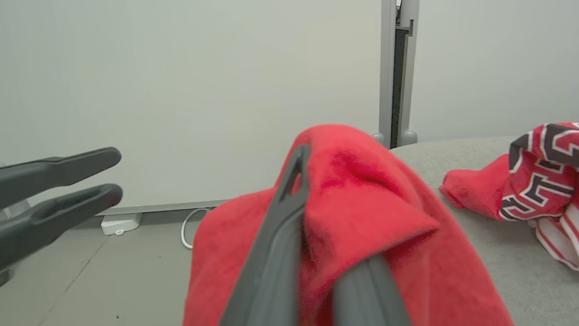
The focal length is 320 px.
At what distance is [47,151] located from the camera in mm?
803

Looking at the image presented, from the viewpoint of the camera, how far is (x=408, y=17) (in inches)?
23.96

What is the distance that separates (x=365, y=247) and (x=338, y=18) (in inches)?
25.20

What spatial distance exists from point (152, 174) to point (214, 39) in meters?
0.39

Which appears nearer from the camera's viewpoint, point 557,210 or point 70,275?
point 557,210

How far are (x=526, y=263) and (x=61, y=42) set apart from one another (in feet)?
2.83

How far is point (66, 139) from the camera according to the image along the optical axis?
2.581 ft

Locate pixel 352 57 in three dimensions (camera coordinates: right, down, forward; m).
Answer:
(0.135, -0.228, 0.655)

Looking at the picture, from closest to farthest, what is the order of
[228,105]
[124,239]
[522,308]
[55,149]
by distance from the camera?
1. [522,308]
2. [228,105]
3. [55,149]
4. [124,239]

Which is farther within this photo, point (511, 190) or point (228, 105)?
point (228, 105)

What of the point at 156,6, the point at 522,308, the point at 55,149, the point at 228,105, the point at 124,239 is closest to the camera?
the point at 522,308

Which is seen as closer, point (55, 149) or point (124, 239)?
point (55, 149)

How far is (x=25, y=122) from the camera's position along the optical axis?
30.25 inches

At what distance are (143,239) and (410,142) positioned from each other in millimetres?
745

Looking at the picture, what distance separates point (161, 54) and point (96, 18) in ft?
0.45

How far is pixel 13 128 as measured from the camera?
2.549 feet

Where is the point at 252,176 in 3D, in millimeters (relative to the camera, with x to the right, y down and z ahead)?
(-94, 35, 823)

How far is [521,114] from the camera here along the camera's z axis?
699mm

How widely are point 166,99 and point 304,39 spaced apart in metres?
0.34

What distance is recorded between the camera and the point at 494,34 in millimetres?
608

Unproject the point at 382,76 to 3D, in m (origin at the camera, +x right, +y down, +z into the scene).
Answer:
(0.207, -0.193, 0.675)

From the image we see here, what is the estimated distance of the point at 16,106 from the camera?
2.449 ft

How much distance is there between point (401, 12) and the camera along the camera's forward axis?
61.0 centimetres
